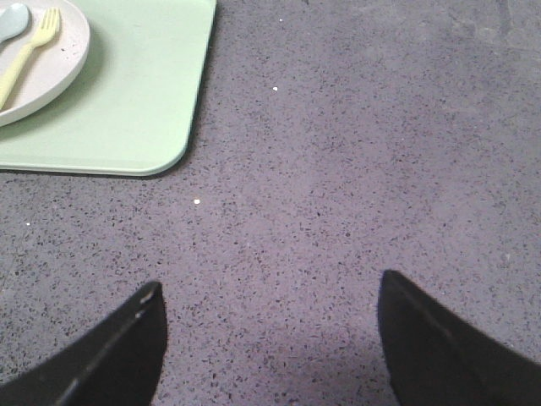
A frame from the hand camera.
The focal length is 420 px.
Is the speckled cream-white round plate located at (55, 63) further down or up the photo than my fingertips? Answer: Up
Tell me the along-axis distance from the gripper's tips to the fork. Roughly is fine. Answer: 366 mm
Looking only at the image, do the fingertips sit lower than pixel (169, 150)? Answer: Yes
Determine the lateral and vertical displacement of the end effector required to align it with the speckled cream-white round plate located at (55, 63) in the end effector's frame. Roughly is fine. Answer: Left: 211 mm, then up: 45 mm
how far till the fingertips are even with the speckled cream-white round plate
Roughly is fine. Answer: 325 mm
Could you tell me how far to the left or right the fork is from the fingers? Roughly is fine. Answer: Left: 231 mm
